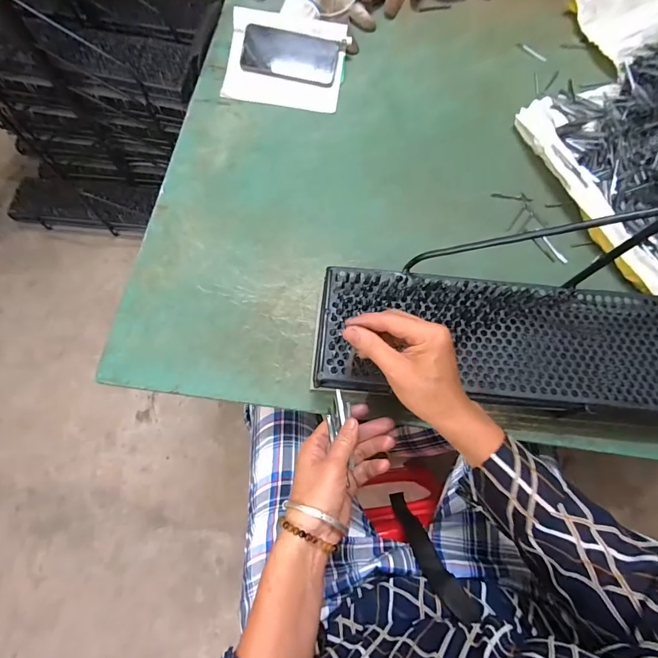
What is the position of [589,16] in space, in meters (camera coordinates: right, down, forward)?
(0.517, -0.619, 0.735)

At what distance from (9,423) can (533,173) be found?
4.495ft

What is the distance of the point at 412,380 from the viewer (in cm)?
31.6

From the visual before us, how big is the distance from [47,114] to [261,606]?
1360mm

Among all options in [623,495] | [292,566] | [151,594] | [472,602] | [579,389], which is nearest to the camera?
[292,566]

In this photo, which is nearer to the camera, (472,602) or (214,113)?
(472,602)

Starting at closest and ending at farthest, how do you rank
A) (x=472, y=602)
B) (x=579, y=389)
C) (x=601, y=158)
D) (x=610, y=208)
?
(x=472, y=602) < (x=579, y=389) < (x=610, y=208) < (x=601, y=158)

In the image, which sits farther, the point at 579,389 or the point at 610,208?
the point at 610,208

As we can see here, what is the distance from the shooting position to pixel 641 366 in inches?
17.29

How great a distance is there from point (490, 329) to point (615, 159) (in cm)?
41.9

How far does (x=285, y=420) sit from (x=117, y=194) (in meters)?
1.089

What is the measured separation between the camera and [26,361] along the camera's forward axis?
106.2 cm

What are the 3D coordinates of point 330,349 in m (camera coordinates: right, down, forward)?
(0.002, 0.023, 0.417)

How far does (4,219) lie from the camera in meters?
1.201

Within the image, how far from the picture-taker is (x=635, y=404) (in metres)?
0.420

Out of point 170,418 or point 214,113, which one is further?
point 170,418

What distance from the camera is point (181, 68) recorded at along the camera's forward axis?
0.895 m

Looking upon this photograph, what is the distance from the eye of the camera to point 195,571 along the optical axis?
940 mm

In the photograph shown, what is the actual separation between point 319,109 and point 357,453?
57.2cm

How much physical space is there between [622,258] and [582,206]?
3.81 inches

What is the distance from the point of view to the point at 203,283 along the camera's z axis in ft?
1.671

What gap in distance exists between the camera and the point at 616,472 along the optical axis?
1028 mm

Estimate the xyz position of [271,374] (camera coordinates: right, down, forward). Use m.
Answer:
(-0.073, 0.058, 0.470)
